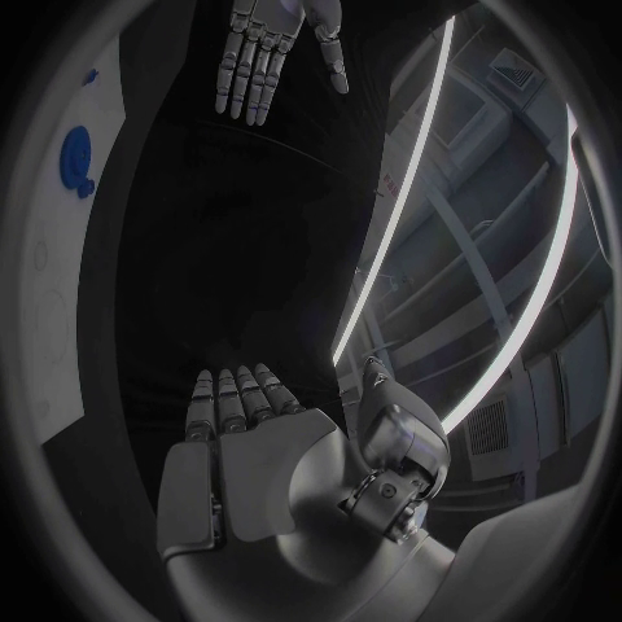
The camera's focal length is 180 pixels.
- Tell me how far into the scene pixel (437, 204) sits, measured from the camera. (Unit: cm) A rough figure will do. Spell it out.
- one hundred fifty-six centimetres
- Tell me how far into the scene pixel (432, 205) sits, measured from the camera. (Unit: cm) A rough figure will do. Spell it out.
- one hundred sixty-two centimetres
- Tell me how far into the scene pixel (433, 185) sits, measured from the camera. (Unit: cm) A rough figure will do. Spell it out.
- one hundred fifty-three centimetres
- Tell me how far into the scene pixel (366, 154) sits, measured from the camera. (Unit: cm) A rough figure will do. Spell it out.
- eighty-nine centimetres
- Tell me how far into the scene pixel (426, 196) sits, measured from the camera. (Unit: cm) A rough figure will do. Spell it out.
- one hundred sixty-three centimetres
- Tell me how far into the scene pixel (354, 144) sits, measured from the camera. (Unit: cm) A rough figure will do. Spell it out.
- eighty centimetres
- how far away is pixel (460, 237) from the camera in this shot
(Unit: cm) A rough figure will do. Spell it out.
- one hundred forty-two centimetres
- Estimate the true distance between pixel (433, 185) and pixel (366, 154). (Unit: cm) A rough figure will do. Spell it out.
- one hundred thirty-two centimetres
